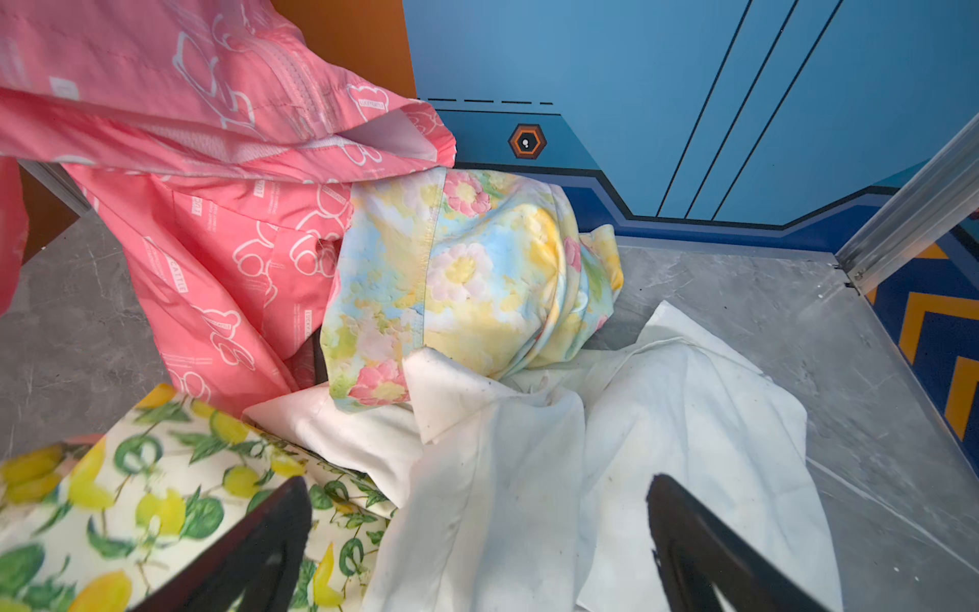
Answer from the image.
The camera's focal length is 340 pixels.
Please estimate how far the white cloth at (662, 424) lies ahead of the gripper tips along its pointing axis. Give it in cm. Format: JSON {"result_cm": 10.0}
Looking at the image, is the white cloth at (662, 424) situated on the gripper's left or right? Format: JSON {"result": "right"}
